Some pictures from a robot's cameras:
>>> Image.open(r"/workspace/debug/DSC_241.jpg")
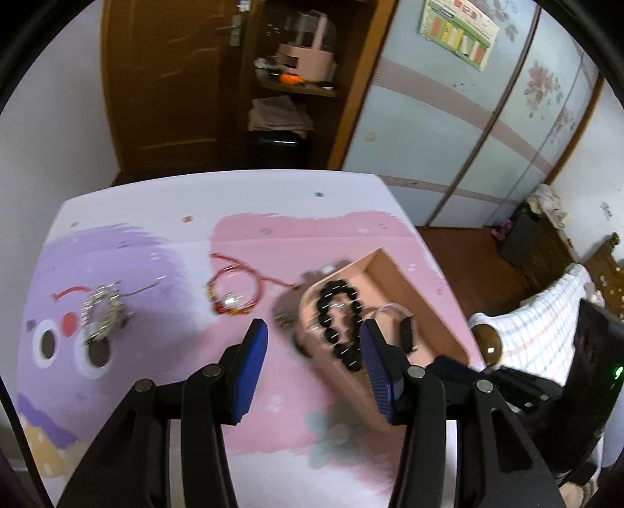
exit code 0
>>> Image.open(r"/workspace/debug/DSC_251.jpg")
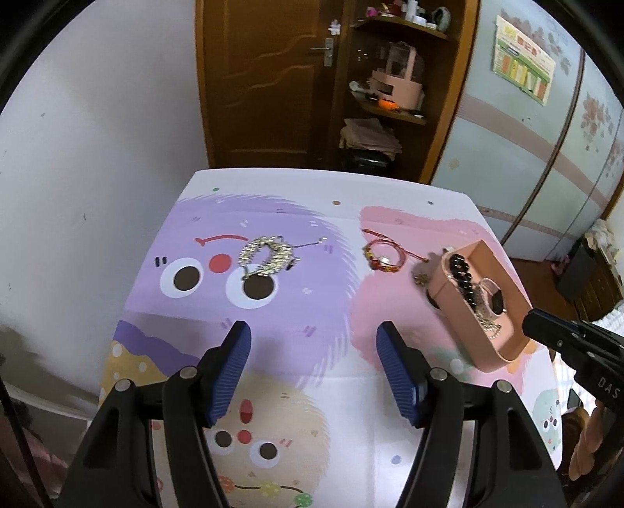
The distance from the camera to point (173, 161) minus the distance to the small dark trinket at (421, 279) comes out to 30.1 in.
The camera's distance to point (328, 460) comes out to 6.9 in.
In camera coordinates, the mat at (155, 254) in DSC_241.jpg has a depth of 10.5 in.
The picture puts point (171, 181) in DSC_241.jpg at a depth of 13.7 in.
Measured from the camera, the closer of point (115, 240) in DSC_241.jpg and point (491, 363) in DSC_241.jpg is point (115, 240) in DSC_241.jpg.
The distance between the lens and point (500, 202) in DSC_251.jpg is 39.7 in.
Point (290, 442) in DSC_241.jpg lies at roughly 7.1 in from the camera.
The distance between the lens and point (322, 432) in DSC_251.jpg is 7.7 in.
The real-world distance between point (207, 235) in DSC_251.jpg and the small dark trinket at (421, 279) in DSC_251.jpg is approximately 12.9 in.
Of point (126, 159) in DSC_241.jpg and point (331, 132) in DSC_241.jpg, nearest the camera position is point (331, 132) in DSC_241.jpg.
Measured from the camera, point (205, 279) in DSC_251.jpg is 11.7 in away.
